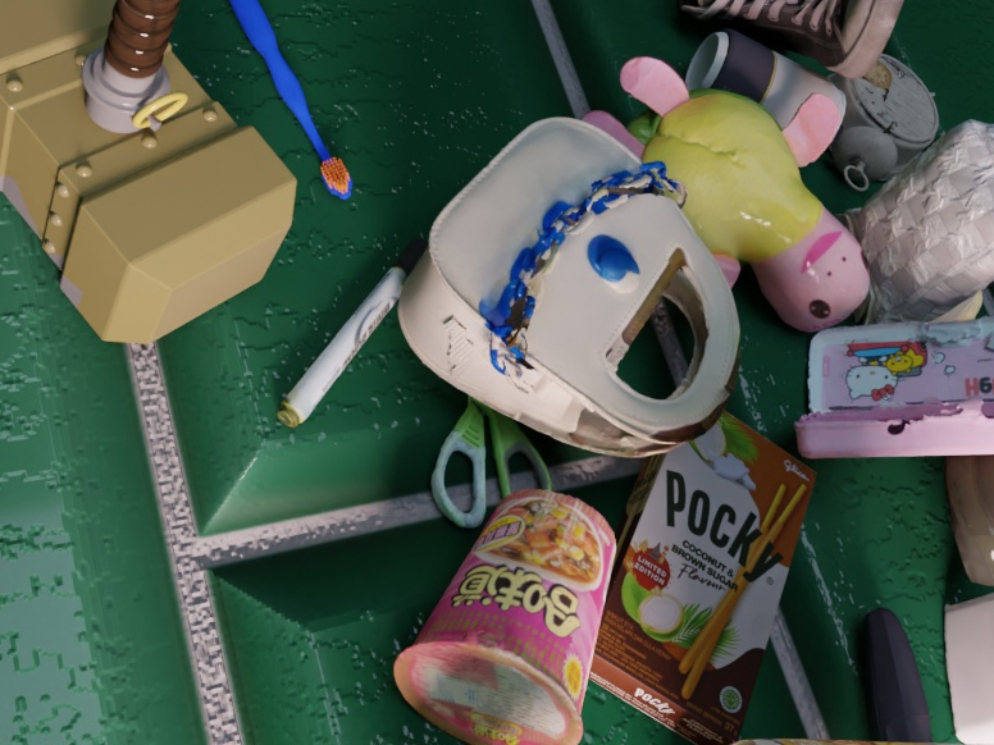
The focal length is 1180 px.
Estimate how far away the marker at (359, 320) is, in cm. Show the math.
Edges: (424, 247), (282, 424)
Real span across the line of sight ≈ 13.1 cm
Span in the image = √((424 - 282)² + (424 - 247)²) = 227 px
Distance = focal length · real span / span in the image = 1180 · 13.1 / 227 = 68.1 cm
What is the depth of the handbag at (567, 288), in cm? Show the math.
Edges: (433, 223), (737, 377)
Real span across the line of sight ≈ 20.0 cm
Span in the image = √((737 - 433)² + (377 - 223)²) = 341 px
Distance = focal length · real span / span in the image = 1180 · 20.0 / 341 = 69.2 cm
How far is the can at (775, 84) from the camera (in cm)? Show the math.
Edges: (693, 54), (845, 113)
Real span across the line of sight ≈ 12.6 cm
Span in the image = √((845 - 693)² + (113 - 54)²) = 163 px
Distance = focal length · real span / span in the image = 1180 · 12.6 / 163 = 91.2 cm
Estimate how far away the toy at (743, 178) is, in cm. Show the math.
Edges: (627, 62), (854, 312)
Real span across the line of sight ≈ 23.6 cm
Span in the image = √((854 - 627)² + (312 - 62)²) = 338 px
Distance = focal length · real span / span in the image = 1180 · 23.6 / 338 = 82.4 cm
